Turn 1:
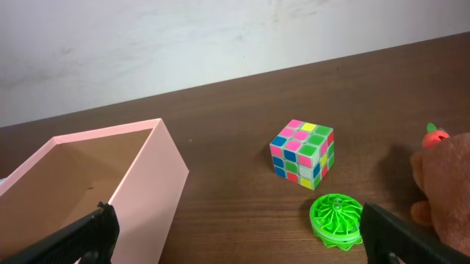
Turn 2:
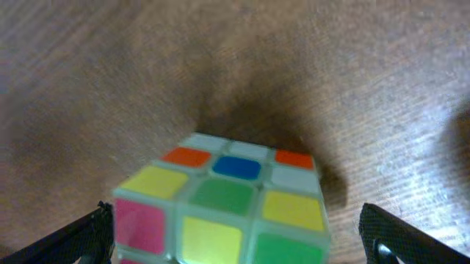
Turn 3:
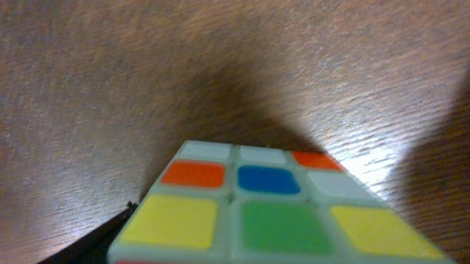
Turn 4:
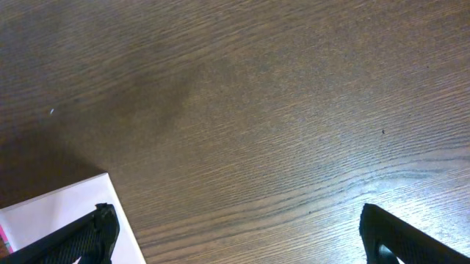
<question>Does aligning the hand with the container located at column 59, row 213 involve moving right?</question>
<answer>nope</answer>
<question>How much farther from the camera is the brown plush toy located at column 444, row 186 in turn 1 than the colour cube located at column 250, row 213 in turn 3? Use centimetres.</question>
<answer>14.5</answer>
